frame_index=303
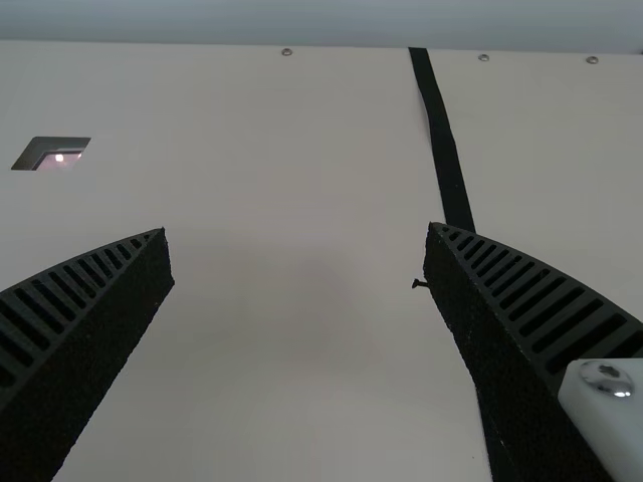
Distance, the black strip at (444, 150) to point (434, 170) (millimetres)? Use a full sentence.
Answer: The estimated distance from point (434, 170) to the black strip at (444, 150) is 33 millimeters.
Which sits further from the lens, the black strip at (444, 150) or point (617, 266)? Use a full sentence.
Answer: Between the black strip at (444, 150) and point (617, 266), the one that lies farther from the camera is the black strip at (444, 150).
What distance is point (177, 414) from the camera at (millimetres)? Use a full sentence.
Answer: The camera is separated from point (177, 414) by 252 millimeters.
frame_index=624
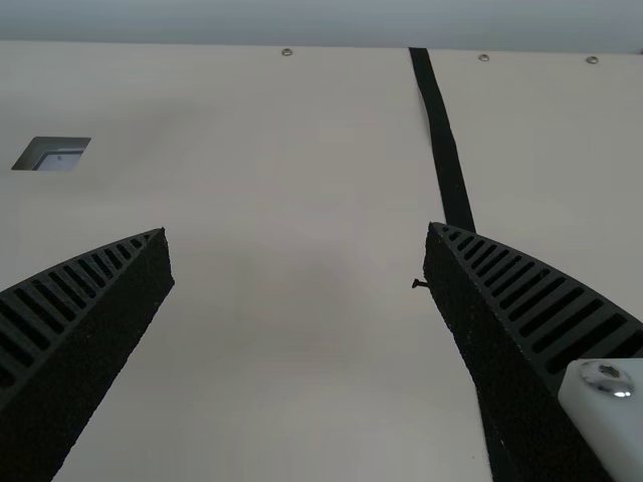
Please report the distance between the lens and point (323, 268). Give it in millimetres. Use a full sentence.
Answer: The range from the camera to point (323, 268) is 318 millimeters.
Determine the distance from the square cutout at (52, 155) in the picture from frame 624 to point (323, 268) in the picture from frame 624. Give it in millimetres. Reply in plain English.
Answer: Straight-line distance, the square cutout at (52, 155) in the picture from frame 624 to point (323, 268) in the picture from frame 624: 310 millimeters.
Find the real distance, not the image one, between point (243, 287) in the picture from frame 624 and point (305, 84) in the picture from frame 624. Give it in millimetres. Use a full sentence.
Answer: From point (243, 287) in the picture from frame 624 to point (305, 84) in the picture from frame 624 it is 281 millimeters.
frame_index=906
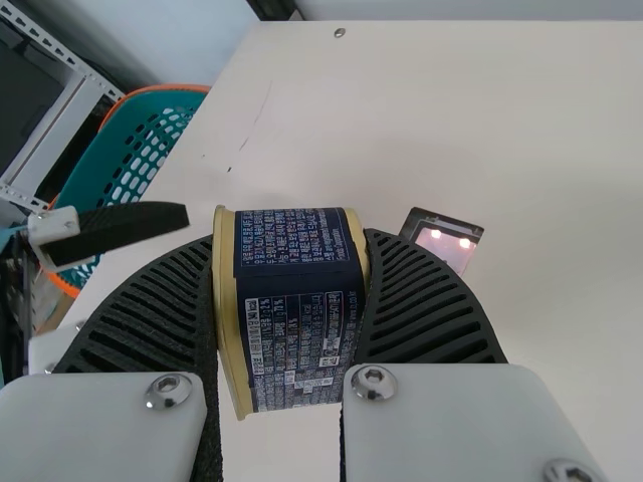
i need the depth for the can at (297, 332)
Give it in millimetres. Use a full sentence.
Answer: The camera is separated from the can at (297, 332) by 109 millimeters.
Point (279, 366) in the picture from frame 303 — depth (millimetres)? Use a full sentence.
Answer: Point (279, 366) in the picture from frame 303 is at a depth of 271 millimeters.
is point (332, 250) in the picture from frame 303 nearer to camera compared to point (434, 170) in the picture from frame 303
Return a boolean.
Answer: true
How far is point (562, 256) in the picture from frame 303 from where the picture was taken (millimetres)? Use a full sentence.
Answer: Point (562, 256) in the picture from frame 303 has a depth from the camera of 325 millimeters.
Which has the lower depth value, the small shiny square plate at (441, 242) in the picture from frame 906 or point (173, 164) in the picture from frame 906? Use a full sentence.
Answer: For the small shiny square plate at (441, 242) in the picture from frame 906 versus point (173, 164) in the picture from frame 906, closer to the camera is the small shiny square plate at (441, 242) in the picture from frame 906.
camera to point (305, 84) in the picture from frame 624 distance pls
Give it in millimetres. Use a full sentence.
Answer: The z-distance from the camera to point (305, 84) in the picture from frame 624 is 473 millimeters.
